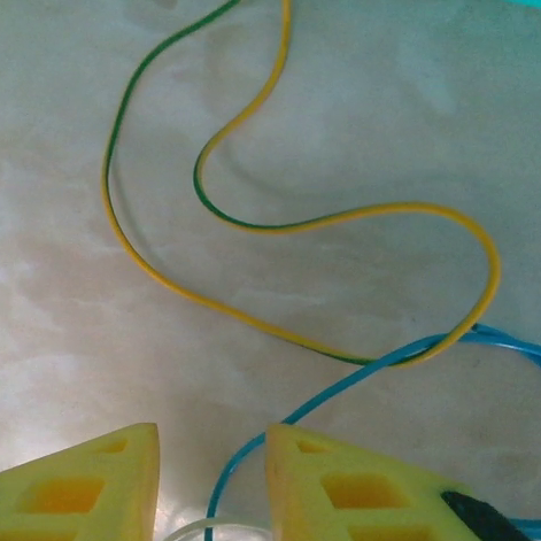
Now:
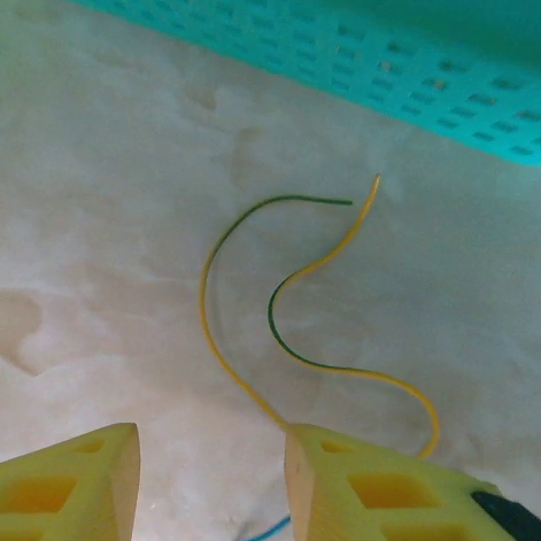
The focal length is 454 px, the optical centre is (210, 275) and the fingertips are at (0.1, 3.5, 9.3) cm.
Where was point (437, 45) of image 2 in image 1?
out of view
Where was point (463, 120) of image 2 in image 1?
out of view
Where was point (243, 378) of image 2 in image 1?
[235, 379]
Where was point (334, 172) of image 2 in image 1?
[350, 78]
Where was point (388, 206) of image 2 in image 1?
[431, 119]
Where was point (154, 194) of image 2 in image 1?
[100, 133]
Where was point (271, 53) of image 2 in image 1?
out of view
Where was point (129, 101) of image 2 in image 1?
[59, 8]
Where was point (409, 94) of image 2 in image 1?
out of view
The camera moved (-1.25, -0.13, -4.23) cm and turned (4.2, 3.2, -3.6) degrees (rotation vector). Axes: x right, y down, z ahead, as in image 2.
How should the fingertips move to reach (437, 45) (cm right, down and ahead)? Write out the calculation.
Same point in image 1: out of view, so can't triangulate
Depth ~ 8.2 cm
Right of the camera = (x - centre x) * depth / focal length = (437 - 210) * 8.2 / 454 = 4.1 cm
Down from the camera = (y - centre y) * depth / focal length = (45 - 275) * 8.2 / 454 = -4.2 cm
From the fingertips = (right, down, depth) - fingertips = (4.1, -4.2, 8.2) - (0.1, 3.5, 9.3) = (4.0, -7.7, -1.1) cm
Between the fingers? no
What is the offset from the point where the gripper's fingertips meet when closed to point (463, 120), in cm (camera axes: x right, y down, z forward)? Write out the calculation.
Same point in image 1: out of view, so can't triangulate
Depth ~ 11.7 cm
Right of the camera = (x - centre x) * depth / focal length = (463 - 210) * 11.7 / 454 = 6.5 cm
Down from the camera = (y - centre y) * depth / focal length = (120 - 275) * 11.7 / 454 = -4.0 cm
From the fingertips = (right, down, depth) - fingertips = (6.5, -4.0, 11.7) - (0.1, 3.5, 9.3) = (6.4, -7.5, 2.4) cm
Between the fingers? no
